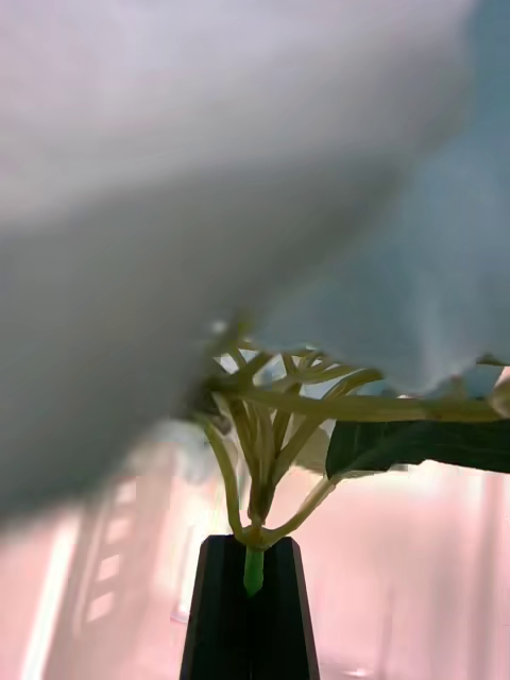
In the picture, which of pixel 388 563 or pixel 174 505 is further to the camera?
pixel 174 505

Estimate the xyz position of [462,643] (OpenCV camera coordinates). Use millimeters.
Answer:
(141, 204, 276)

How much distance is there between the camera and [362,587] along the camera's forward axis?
11.79 inches

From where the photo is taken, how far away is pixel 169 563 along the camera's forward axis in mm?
336

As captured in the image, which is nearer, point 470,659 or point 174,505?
point 470,659

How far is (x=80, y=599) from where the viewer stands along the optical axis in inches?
10.88

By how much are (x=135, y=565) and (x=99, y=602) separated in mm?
38

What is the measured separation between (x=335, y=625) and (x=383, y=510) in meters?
0.09

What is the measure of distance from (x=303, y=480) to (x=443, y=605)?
0.12 metres

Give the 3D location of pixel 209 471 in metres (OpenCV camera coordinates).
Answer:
(-0.035, 0.108, 0.343)

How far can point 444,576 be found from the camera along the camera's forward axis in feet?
0.94

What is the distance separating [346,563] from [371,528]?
1.24 inches

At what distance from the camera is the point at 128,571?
323 mm

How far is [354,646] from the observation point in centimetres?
29.2

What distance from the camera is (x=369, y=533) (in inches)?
12.08

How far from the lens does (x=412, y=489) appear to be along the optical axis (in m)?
0.31
